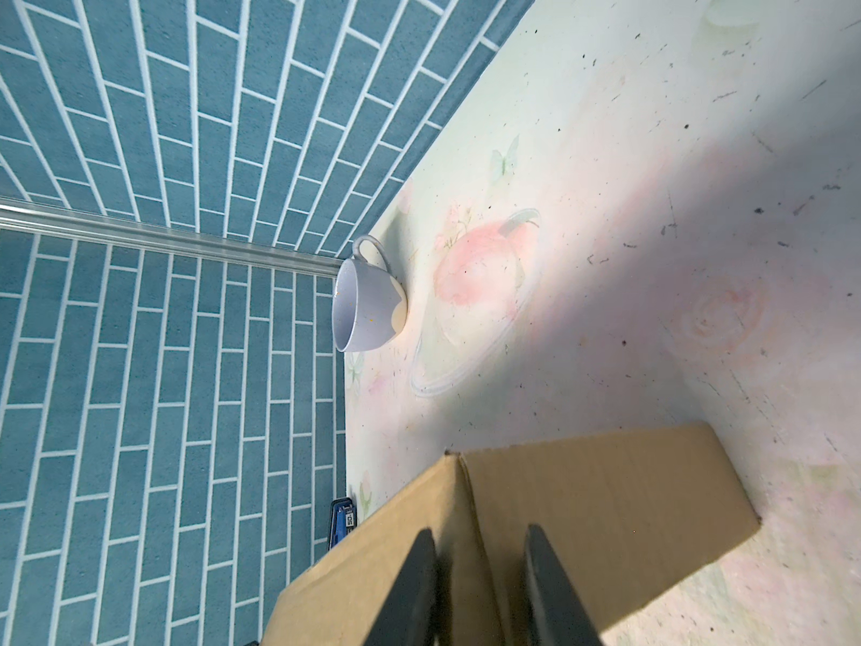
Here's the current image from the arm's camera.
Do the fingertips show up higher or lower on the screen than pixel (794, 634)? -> The fingertips are higher in the photo.
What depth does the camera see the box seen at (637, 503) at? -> Estimated at 12.8 cm.
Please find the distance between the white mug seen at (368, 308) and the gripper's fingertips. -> 40.1 cm.
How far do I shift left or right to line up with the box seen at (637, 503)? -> Around 5.7 cm right.
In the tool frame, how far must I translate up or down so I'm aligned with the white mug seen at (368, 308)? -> Go 9.2 cm down.
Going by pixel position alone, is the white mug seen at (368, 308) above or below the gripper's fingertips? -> The white mug seen at (368, 308) appears above the gripper's fingertips in the photo.
